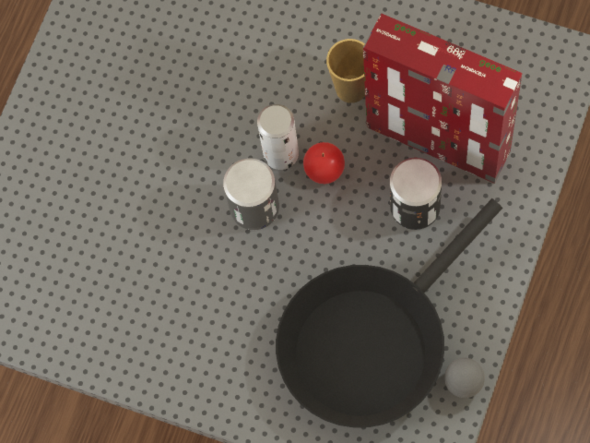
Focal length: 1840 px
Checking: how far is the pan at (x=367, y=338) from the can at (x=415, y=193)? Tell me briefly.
About 0.7 feet.

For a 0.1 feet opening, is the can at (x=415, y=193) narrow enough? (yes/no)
No

